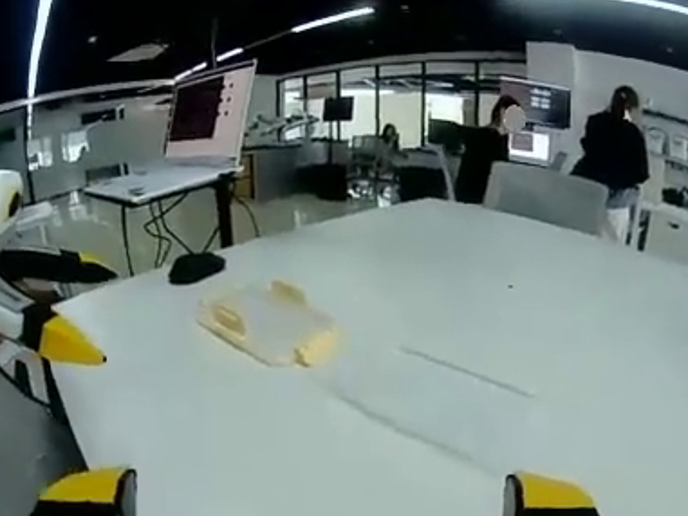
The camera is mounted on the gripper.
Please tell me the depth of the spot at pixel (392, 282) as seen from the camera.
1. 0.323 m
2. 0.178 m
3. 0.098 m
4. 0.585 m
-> 4
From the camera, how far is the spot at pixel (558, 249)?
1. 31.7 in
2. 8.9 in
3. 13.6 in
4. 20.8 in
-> 1
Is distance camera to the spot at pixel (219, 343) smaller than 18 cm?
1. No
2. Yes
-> 1
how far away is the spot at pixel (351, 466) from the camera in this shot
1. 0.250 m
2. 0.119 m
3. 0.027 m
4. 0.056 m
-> 1
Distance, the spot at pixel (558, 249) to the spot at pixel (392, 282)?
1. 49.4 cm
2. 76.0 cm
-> 1
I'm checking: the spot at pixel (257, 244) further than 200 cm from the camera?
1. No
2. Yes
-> 1
